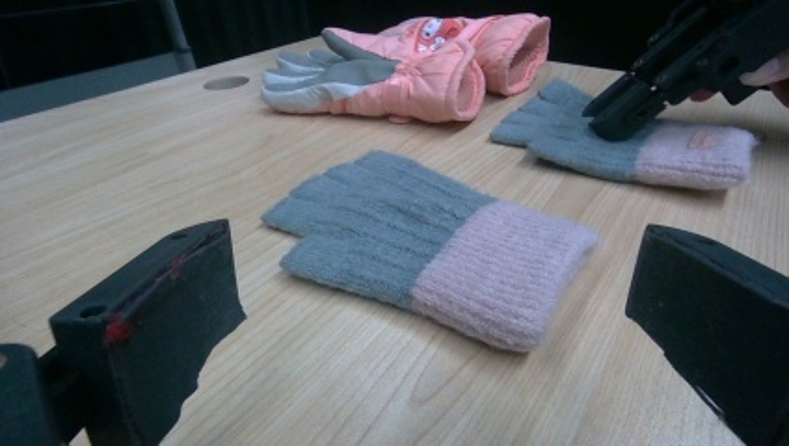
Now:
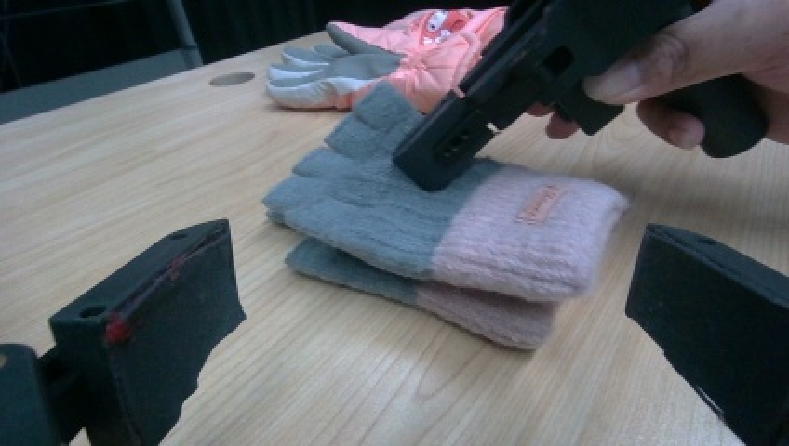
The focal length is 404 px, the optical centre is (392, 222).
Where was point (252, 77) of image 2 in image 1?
[246, 81]
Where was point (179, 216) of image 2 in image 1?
[172, 219]
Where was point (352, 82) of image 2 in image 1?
[347, 88]
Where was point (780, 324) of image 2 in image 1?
on the gripper
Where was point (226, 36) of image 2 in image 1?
[219, 40]
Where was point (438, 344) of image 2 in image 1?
[433, 349]
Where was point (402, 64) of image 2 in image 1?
[398, 70]
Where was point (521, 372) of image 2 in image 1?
[516, 376]
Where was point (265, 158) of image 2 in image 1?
[259, 162]
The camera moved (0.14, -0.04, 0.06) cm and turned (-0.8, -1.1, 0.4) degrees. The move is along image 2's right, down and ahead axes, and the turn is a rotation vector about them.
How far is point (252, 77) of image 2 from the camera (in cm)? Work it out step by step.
Match in image 1: (246, 81)
Lens distortion: small
Corrected for the turn = (246, 81) rotated by (0.8, 1.1, -0.4) degrees = (253, 77)
Shift in x = 253 - 252 = 1 px, too small to triangulate
Depth ≈ 44.8 cm
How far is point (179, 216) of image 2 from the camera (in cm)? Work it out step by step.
Match in image 1: (172, 219)
Lens distortion: small
Corrected for the turn = (172, 219) rotated by (0.8, 1.1, -0.4) degrees = (182, 215)
Shift in x = 182 - 179 = 3 px, too small to triangulate
Depth ≈ 23.3 cm
